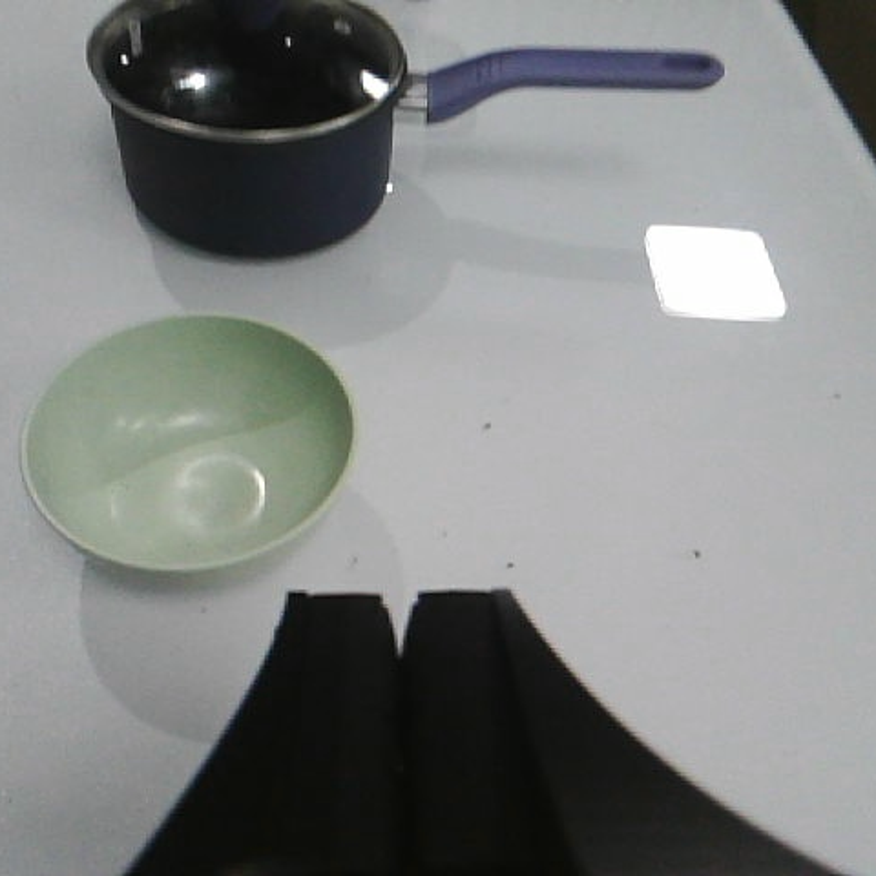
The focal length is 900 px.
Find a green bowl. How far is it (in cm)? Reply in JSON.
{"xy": [188, 446], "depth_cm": 43.7}
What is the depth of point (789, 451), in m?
0.462
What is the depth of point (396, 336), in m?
0.493
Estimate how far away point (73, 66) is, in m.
0.632
